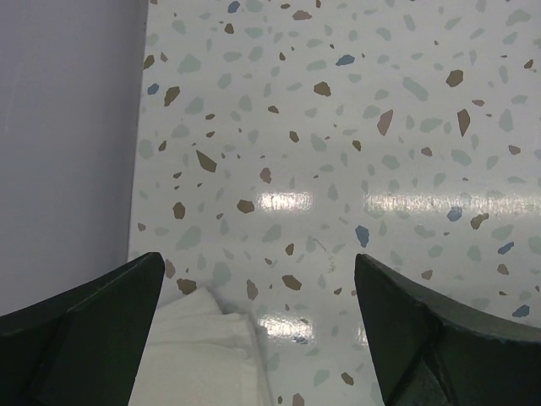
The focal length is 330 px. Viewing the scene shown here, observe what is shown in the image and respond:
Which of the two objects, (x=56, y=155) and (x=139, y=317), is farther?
(x=56, y=155)

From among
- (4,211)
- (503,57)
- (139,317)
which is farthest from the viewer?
(503,57)

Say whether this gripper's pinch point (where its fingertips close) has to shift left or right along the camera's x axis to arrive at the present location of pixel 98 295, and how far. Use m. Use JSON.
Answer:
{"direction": "left", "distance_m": 0.043}

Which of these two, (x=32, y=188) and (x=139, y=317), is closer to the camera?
(x=139, y=317)

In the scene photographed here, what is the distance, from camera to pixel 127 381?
0.366ft

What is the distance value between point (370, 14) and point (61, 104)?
330 mm

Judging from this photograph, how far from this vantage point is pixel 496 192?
1.014 ft

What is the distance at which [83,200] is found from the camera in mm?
354

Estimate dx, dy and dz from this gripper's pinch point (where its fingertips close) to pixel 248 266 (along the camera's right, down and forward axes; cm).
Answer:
(-2.1, 3.8, 19.6)

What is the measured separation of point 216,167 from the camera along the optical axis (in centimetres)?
36.0

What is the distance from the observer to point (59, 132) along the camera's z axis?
1.057 feet

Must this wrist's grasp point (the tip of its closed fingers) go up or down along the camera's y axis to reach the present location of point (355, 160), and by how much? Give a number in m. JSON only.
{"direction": "up", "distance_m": 0.071}

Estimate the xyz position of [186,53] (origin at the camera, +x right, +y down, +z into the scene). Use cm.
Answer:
(-10.4, -17.6, 38.0)

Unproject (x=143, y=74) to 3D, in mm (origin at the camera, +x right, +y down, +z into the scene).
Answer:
(-157, -155, 388)

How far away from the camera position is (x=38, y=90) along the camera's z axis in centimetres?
29.9

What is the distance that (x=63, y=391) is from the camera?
0.254 ft

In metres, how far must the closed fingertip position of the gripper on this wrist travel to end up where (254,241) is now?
0.198

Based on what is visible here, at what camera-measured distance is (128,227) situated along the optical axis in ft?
1.256

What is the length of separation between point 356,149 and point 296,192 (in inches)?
2.96

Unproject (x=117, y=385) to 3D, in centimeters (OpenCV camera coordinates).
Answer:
(-5.1, 5.7, 10.4)

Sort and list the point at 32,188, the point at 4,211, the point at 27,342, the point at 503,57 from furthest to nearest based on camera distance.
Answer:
the point at 503,57 → the point at 32,188 → the point at 4,211 → the point at 27,342

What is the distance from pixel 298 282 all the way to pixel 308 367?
0.084 meters

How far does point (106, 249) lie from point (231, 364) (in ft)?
0.644

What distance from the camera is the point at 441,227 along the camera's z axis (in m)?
0.315

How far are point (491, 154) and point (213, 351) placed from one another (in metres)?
0.327

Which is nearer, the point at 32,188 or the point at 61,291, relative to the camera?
the point at 32,188

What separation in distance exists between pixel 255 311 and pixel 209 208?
0.119 meters
